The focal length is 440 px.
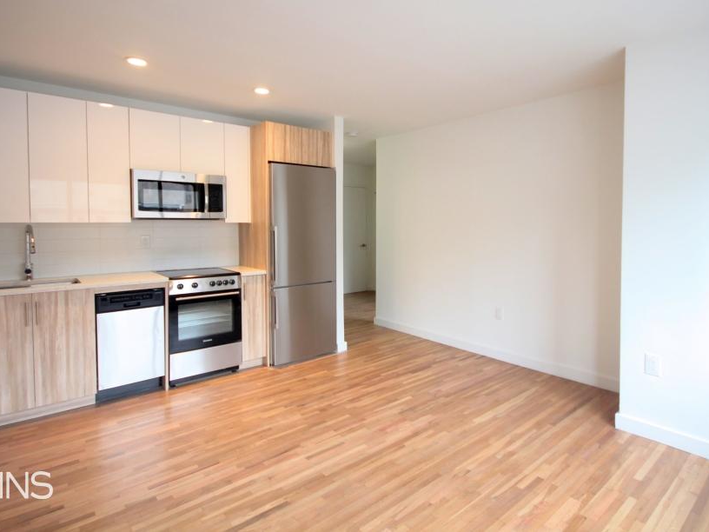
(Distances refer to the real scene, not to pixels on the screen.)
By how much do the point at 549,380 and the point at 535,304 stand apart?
0.71 metres

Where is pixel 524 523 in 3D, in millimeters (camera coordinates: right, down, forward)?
(797, 1205, 1991)

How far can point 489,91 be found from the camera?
3.70 meters

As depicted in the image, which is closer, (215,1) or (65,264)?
(215,1)

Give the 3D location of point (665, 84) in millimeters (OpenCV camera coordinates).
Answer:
(1951, -1136, 2607)

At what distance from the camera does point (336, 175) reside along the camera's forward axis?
4.70 metres

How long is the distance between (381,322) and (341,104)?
2.97 m

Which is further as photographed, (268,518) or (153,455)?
(153,455)

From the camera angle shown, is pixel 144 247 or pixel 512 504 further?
pixel 144 247

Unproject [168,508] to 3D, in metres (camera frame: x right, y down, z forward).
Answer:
(-0.90, 1.19, 2.21)

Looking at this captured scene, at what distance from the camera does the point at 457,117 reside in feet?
15.2

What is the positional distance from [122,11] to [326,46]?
1.13m

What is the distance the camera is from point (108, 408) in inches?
136

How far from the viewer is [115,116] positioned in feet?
12.2

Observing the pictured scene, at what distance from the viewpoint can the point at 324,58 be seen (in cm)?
305

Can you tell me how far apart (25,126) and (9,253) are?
100 centimetres

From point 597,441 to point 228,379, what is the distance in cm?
302

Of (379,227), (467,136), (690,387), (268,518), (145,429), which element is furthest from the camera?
(379,227)

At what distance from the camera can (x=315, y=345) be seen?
4.59 m

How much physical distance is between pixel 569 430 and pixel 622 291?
3.33 feet

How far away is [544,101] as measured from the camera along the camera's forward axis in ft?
12.8

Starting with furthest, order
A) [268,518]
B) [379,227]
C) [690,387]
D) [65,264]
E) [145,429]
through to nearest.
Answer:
[379,227], [65,264], [145,429], [690,387], [268,518]

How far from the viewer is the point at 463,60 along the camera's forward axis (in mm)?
3012
